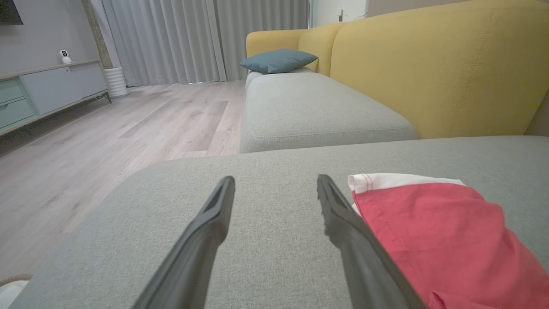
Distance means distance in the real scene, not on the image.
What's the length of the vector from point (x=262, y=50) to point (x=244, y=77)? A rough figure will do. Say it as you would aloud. one hundred five centimetres
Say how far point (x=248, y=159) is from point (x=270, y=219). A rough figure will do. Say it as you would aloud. nineteen centimetres
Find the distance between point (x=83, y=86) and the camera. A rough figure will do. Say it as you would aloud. two hundred eleven centimetres
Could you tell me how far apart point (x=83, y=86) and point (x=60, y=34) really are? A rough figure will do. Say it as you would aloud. seventy-three centimetres
